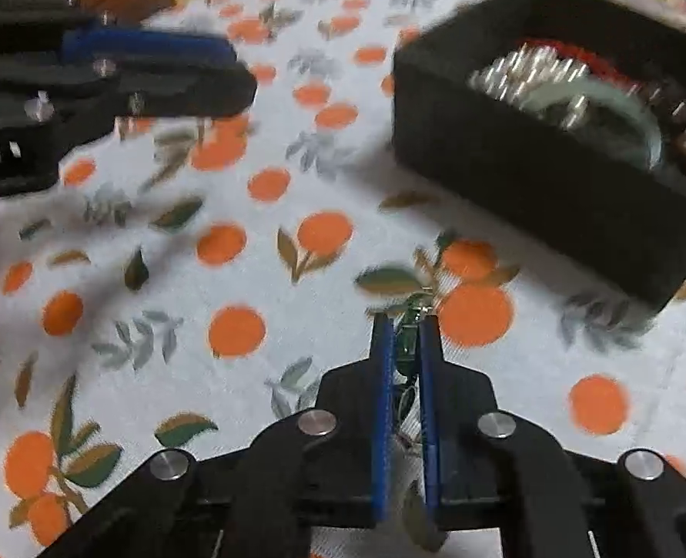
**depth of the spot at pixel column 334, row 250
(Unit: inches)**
7.0

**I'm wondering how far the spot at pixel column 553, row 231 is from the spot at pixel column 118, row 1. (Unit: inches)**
32.8

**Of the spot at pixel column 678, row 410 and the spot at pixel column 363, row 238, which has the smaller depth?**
spot at pixel column 678, row 410

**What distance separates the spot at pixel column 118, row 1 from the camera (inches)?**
26.0

